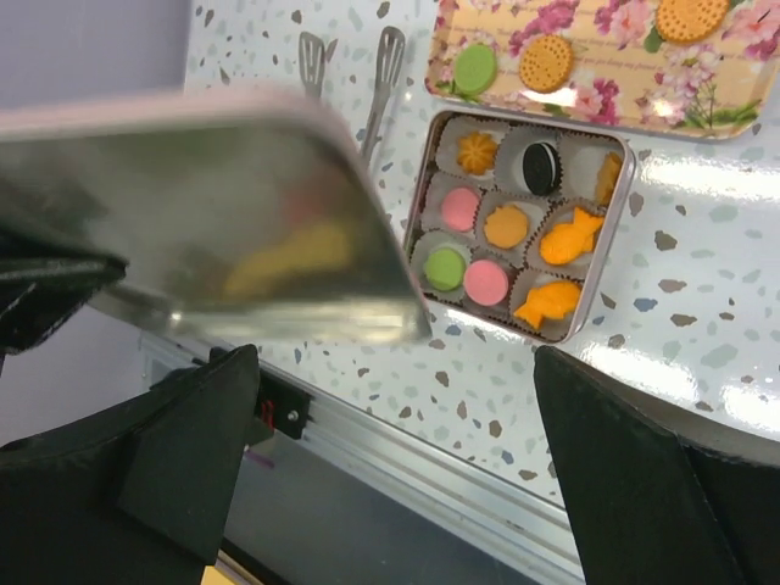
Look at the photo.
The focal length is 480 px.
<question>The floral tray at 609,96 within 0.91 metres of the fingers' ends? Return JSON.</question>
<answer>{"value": true}</answer>
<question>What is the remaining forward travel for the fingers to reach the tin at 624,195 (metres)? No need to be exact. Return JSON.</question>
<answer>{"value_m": 0.24}</answer>
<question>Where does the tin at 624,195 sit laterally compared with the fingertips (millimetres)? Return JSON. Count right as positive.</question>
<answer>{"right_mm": 191}</answer>
